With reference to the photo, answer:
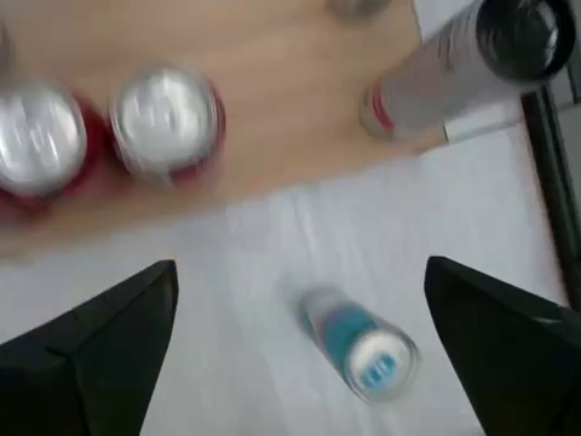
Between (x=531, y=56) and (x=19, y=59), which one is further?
(x=19, y=59)

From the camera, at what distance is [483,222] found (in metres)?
0.42

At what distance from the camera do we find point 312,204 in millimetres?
387

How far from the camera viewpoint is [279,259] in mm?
381

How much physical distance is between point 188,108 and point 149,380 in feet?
0.50

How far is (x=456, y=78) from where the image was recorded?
0.730 ft

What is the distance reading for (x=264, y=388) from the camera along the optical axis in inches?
14.88

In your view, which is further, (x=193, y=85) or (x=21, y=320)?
(x=21, y=320)

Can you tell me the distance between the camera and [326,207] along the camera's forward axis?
1.280 ft

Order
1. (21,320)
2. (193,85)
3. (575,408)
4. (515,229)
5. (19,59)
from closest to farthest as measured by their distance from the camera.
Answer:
(575,408)
(193,85)
(19,59)
(21,320)
(515,229)

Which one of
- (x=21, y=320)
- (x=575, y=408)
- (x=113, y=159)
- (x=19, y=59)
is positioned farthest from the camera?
(x=21, y=320)

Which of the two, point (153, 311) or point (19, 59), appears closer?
point (153, 311)

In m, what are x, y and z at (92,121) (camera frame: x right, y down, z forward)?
(-0.105, -0.051, 0.201)

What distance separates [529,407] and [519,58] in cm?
18.6

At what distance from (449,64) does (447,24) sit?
27 millimetres

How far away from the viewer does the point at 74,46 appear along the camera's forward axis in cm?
30.0

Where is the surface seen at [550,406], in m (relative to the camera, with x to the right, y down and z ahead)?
(0.045, 0.032, 0.070)

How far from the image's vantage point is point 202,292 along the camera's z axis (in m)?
0.37

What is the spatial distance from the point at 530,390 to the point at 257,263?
0.31m

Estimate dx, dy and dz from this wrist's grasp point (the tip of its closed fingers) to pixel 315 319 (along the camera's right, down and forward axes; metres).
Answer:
(0.018, 0.066, 0.221)

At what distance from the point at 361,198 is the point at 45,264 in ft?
1.00

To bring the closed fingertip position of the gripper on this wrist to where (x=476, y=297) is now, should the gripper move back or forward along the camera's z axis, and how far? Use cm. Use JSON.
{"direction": "back", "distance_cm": 2.1}

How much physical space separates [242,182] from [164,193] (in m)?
0.07

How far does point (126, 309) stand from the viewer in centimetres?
7.3

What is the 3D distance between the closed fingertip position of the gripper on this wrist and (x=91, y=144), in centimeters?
14.8

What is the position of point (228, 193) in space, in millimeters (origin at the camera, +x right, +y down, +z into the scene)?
(-53, -21, 326)

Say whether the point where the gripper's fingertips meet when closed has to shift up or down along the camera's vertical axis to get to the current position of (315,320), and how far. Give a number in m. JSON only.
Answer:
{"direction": "down", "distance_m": 0.067}
